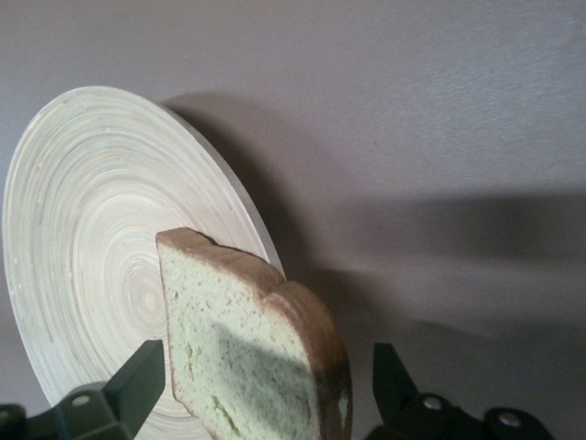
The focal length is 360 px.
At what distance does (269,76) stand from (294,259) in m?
0.11

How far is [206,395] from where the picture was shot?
0.656ft

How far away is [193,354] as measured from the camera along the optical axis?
0.20 metres

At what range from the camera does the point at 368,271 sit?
0.621ft

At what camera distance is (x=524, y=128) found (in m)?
0.14

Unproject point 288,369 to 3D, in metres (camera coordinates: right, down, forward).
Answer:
(-0.002, 0.059, 0.142)

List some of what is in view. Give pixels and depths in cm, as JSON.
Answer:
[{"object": "bread", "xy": [251, 354], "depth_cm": 16.0}, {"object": "plate", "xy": [90, 239], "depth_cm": 29.9}]

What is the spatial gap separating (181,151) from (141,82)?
3.63 inches

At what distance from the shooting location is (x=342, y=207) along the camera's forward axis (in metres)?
0.19

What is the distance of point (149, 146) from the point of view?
0.735 ft

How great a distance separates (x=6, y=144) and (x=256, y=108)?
1.063 ft

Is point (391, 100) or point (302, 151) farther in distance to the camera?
point (302, 151)

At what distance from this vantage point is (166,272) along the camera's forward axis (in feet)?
0.71

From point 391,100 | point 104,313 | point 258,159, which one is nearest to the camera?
point 391,100

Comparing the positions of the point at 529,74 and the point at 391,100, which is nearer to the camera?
the point at 529,74

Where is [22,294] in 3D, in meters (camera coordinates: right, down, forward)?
(-0.249, 0.068, 0.328)

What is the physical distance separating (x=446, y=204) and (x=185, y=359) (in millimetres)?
170

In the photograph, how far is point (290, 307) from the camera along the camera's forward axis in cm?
14.1
